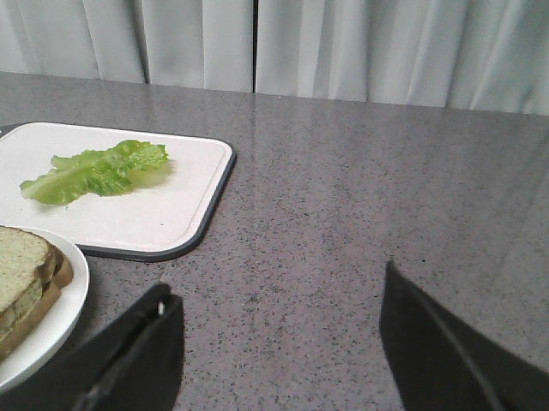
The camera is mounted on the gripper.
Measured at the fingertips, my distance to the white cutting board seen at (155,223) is 33.0 centimetres.
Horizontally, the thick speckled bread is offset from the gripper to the left.
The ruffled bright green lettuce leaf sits 47.3 centimetres from the camera.
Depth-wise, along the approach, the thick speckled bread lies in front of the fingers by 17.7 centimetres.
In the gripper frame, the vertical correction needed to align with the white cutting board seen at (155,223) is 10.4 centimetres down.
